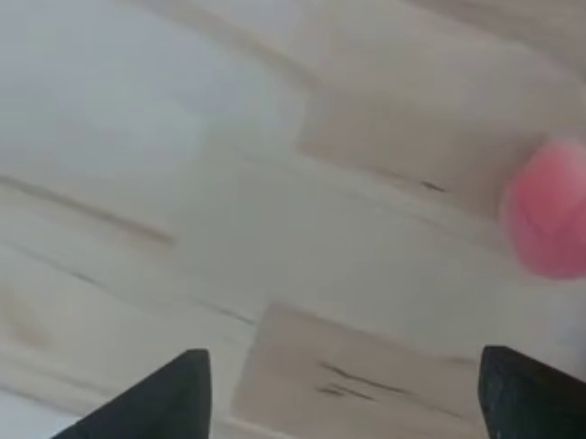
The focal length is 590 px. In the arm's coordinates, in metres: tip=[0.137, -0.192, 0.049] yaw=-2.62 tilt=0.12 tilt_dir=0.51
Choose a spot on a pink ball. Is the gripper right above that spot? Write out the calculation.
Pink ball: pixel (576, 207)
Where the gripper would land: (355, 253)
Offset right in the picture ≈ 0.054 m
Offset up in the picture ≈ 0.018 m
Picture right, in the arm's axes = (cos(yaw), sin(yaw)) = (cos(-2.62), sin(-2.62)) = (-0.867, -0.498)
Picture up, in the arm's axes = (-sin(yaw), cos(yaw)) = (0.498, -0.867)
Move = offset right · picture right + offset up · picture up = 0.054 · (-0.867, -0.498) + 0.018 · (0.498, -0.867) = (-0.038, -0.042) m
New position = tip + move = (0.137, -0.192) + (-0.038, -0.042) = (0.099, -0.234) m
Distance to move = √((-0.038)² + (-0.042)²) = 0.057 m
Lined up (within 0.02 m)? 0.057 ≥ 0.02, so no
